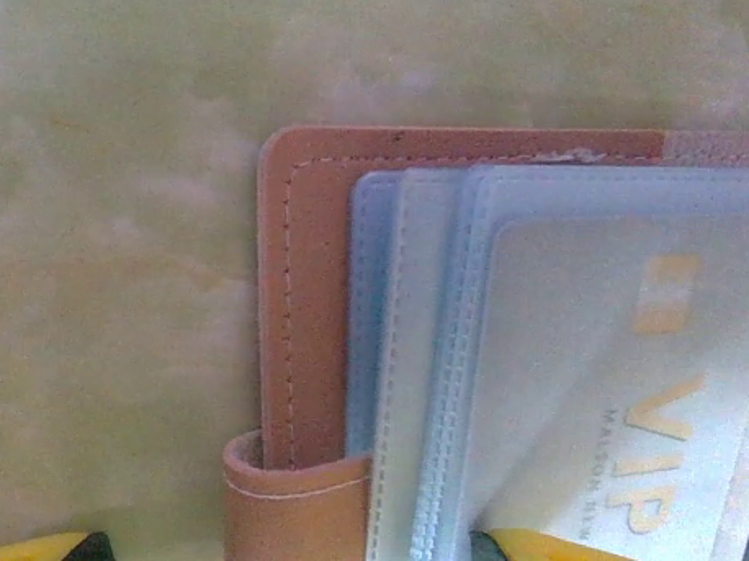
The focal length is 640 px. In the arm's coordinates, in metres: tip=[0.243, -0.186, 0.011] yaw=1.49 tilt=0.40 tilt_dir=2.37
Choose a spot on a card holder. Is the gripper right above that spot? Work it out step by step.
Card holder: pixel (298, 336)
Going straight down, the gripper lands at: (288, 519)
Error right in the picture ≈ 0.001 m
Error up in the picture ≈ 0.028 m
Picture right, in the arm's axes = (cos(yaw), sin(yaw)) = (cos(1.49), sin(1.49)) = (0.081, 0.997)
Picture up, in the arm's axes = (-sin(yaw), cos(yaw)) = (-0.997, 0.081)
Move = error right × picture right + error up × picture up = 0.001 × (0.081, 0.997) + 0.028 × (-0.997, 0.081) = (-0.028, 0.003) m
Goal = tip + move = (0.243, -0.186) + (-0.028, 0.003) = (0.215, -0.183) m
Length of the move = √((-0.028)² + 0.003²) = 0.028 m
Lined up (within 0.02 m)? 0.028 ≥ 0.02, so no
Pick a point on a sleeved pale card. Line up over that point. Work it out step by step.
Sleeved pale card: pixel (641, 401)
Going straight down, the gripper lands at: (288, 519)
Error right in the picture ≈ 0.048 m
Error up in the picture ≈ 0.019 m
Picture right, in the arm's axes = (cos(yaw), sin(yaw)) = (cos(1.49), sin(1.49)) = (0.081, 0.997)
Picture up, in the arm's axes = (-sin(yaw), cos(yaw)) = (-0.997, 0.081)
Move = error right × picture right + error up × picture up = 0.048 × (0.081, 0.997) + 0.019 × (-0.997, 0.081) = (-0.015, 0.049) m
Goal = tip + move = (0.243, -0.186) + (-0.015, 0.049) = (0.228, -0.137) m
Length of the move = √((-0.015)² + 0.049²) = 0.051 m
Lined up before moving (within 0.02 m)? 0.051 ≥ 0.02, so no
